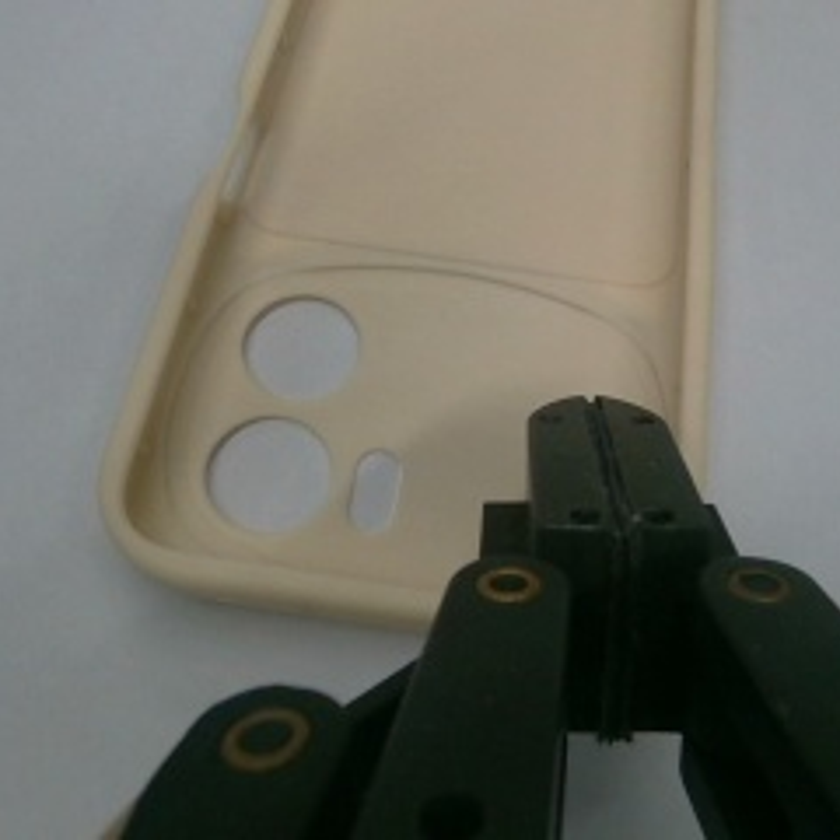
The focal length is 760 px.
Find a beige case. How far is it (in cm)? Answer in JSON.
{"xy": [456, 190], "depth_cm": 12.2}
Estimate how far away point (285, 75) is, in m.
0.136
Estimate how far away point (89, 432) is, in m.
0.113
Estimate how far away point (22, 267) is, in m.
0.123
